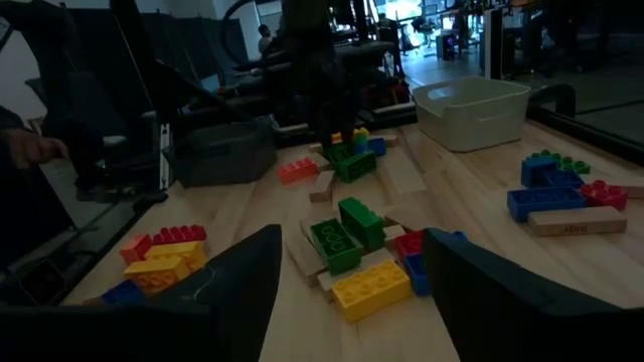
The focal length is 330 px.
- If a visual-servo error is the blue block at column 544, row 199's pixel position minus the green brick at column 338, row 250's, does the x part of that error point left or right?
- right
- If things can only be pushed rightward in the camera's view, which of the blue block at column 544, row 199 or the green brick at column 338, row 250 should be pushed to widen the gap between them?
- the blue block
